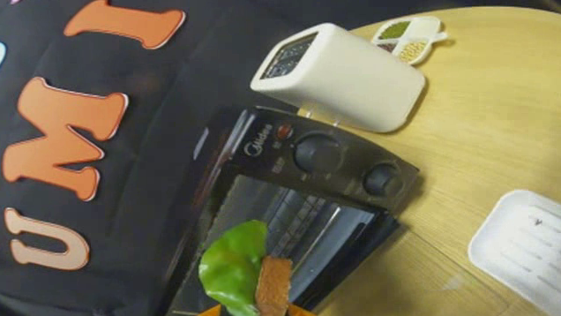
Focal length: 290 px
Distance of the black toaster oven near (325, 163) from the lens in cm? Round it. ~23 centimeters
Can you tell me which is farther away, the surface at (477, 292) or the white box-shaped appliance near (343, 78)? The white box-shaped appliance near (343, 78)
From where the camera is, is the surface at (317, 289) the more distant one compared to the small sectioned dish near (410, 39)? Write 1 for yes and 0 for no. 0
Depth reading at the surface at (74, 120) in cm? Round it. ~60 centimeters
